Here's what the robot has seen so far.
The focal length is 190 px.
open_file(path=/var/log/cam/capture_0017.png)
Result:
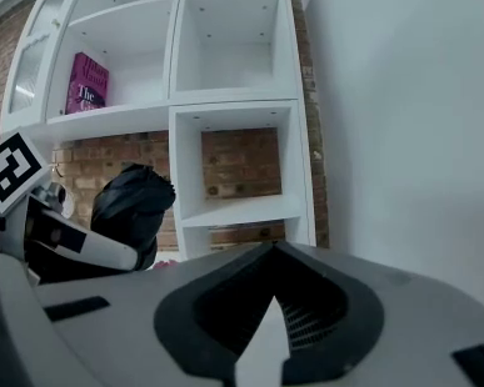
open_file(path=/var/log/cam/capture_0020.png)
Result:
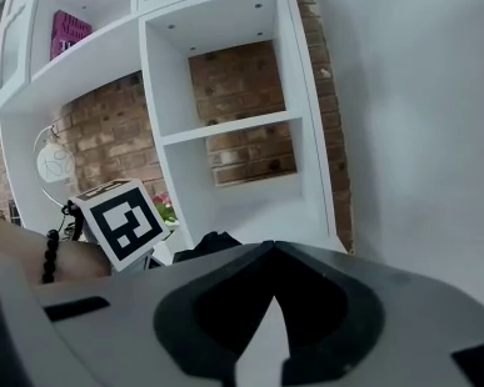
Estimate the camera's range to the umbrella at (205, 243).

About 29.4 centimetres.

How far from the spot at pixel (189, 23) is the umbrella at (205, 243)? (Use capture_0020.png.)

Estimated: 43.1 centimetres.

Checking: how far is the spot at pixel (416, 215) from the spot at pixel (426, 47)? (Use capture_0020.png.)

Just about 33.2 centimetres.

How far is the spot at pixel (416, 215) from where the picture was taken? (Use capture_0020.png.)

That's 30.8 centimetres.

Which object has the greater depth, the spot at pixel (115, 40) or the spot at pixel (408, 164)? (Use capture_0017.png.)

Farther: the spot at pixel (115, 40)

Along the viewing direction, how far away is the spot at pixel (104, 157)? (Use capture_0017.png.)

It's about 74.7 centimetres away.

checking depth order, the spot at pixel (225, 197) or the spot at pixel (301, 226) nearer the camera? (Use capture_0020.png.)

The spot at pixel (301, 226), it seems.

